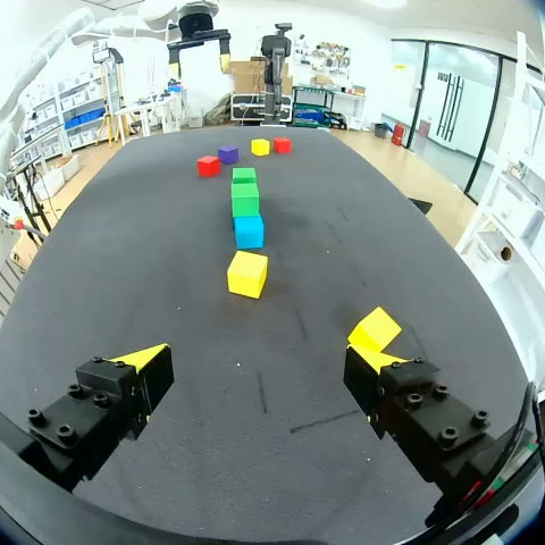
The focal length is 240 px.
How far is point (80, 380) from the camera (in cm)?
5.4
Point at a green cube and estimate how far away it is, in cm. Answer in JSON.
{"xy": [245, 198], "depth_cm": 25.4}
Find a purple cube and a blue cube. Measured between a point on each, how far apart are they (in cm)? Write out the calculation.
Purple cube: at (228, 153), depth ~ 44.0 cm
Blue cube: at (249, 226), depth ~ 26.3 cm
Difference in the image plane ~ 18.8 cm
Depth difference = 44.0 - 26.3 = 17.7 cm
Total distance = sqrt(difference in the image plane**2 + depth difference**2) = sqrt(18.8**2 + 17.7**2) = 25.8 cm
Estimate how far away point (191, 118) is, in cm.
341.2
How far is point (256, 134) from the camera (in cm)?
62.4
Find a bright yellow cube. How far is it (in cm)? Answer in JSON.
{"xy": [258, 147], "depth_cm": 48.8}
